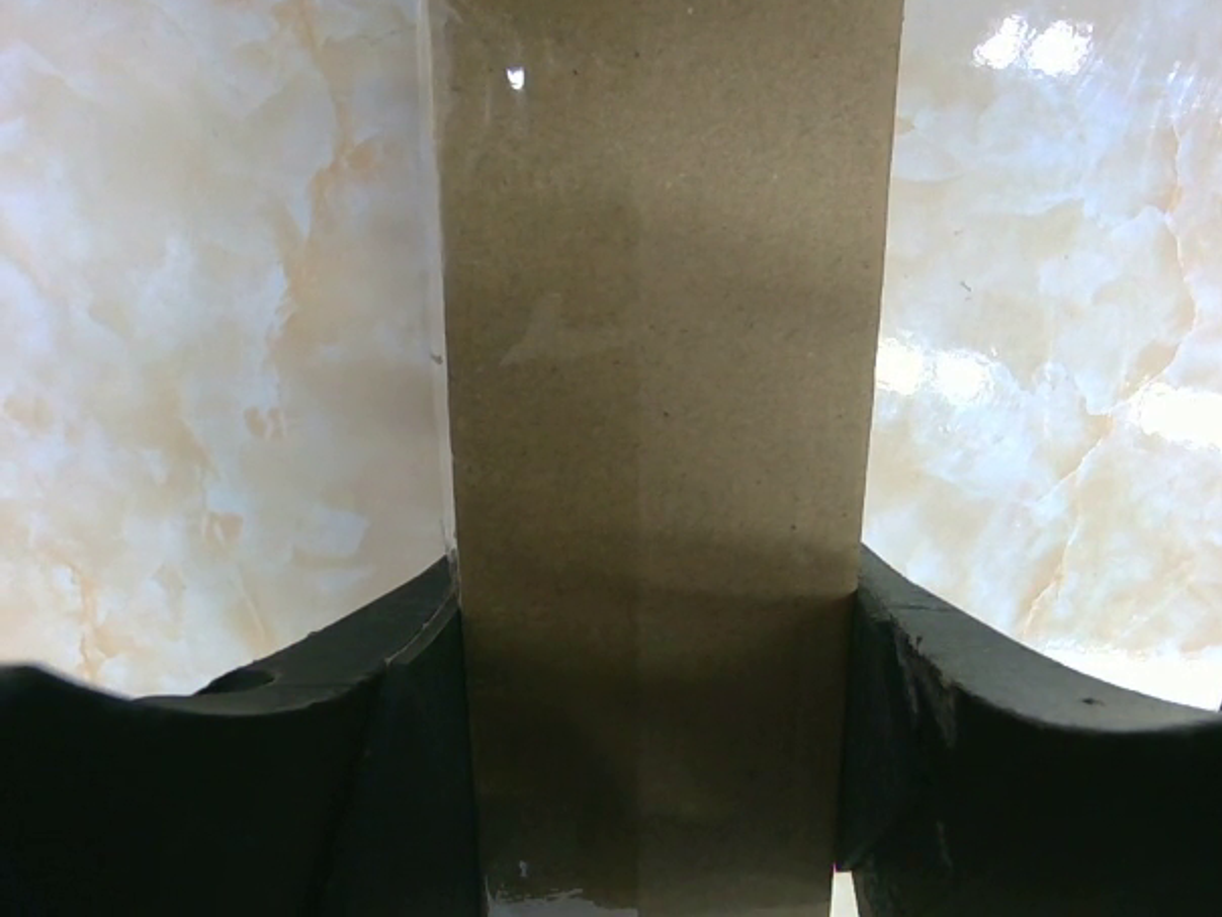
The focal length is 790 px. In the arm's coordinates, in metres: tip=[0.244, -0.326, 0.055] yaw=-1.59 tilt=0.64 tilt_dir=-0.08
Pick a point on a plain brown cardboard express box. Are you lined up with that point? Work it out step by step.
Plain brown cardboard express box: pixel (668, 116)
Spot straight below the gripper: (662, 534)
Offset right in the image ≈ 0.000 m
Offset up in the image ≈ 0.067 m
Image right, in the arm's axes = (cos(yaw), sin(yaw)) = (cos(-1.59), sin(-1.59)) = (-0.019, -1.000)
Image up, in the arm's axes = (-sin(yaw), cos(yaw)) = (1.000, -0.019)
Move = offset right · image right + offset up · image up = 0.000 · (-0.019, -1.000) + 0.067 · (1.000, -0.019) = (0.067, -0.001) m
Target = tip + move = (0.244, -0.326) + (0.067, -0.001) = (0.311, -0.327) m
Distance to move = √(0.067² + (-0.001)²) = 0.067 m
Lined up (within 0.02 m)? 0.067 ≥ 0.02, so no
